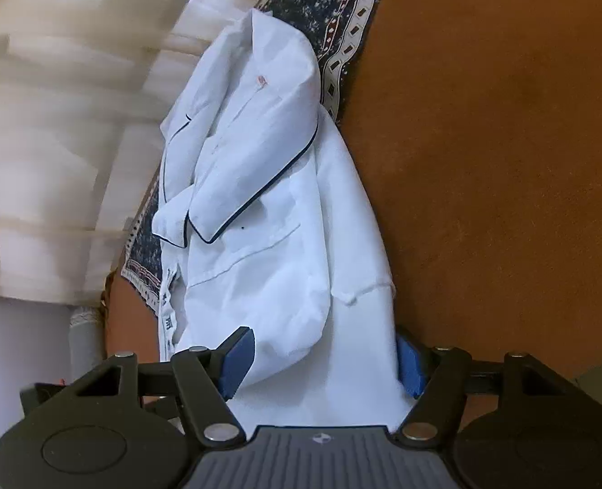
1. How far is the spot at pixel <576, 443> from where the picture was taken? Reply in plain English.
The spot at pixel <576, 443> lies at roughly 0.040 m from the camera.
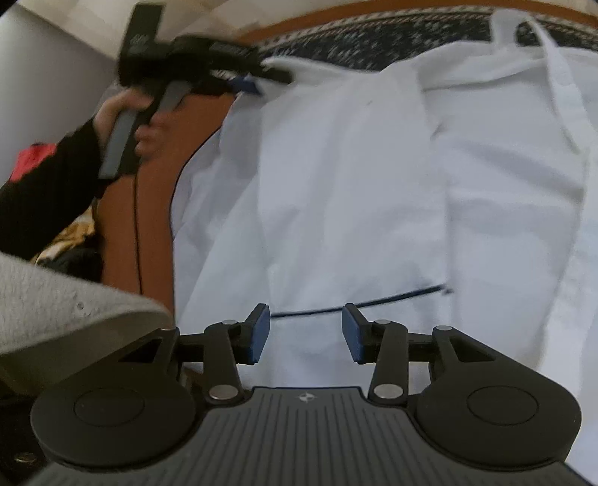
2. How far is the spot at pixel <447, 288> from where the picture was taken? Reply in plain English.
The spot at pixel <447, 288> lies at roughly 0.170 m from the camera.
